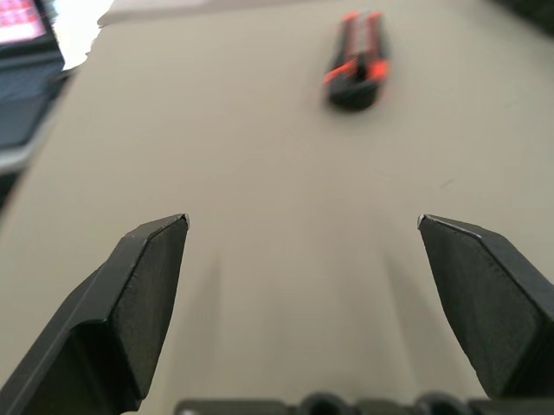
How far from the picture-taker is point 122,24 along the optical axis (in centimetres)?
33.9

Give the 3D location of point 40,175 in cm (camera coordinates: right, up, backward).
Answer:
(-14.0, 2.1, -20.1)

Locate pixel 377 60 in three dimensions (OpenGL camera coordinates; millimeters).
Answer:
(67, 98, -222)

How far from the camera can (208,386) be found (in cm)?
11.1

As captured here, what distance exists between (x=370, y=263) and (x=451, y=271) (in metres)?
0.051

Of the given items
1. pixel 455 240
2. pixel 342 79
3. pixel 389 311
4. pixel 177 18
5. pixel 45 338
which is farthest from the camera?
pixel 177 18

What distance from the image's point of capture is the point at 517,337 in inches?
2.49

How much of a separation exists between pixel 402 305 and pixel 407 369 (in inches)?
0.91

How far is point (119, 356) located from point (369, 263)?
3.97 inches

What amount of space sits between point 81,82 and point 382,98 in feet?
0.764

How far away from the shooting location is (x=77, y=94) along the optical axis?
0.260m

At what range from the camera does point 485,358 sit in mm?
72

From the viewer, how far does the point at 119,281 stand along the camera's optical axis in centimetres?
6.4

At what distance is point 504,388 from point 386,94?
194 millimetres

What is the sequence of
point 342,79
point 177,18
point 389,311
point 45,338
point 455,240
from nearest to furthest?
1. point 45,338
2. point 455,240
3. point 389,311
4. point 342,79
5. point 177,18

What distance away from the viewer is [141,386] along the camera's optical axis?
67mm

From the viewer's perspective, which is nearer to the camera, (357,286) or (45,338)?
(45,338)

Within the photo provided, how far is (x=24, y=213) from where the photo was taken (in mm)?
182

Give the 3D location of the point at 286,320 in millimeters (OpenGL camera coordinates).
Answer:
(4, -41, -127)

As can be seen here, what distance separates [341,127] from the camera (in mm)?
204

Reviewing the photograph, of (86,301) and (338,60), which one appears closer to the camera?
(86,301)

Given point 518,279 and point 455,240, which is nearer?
point 518,279

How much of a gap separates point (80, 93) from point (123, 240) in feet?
0.780
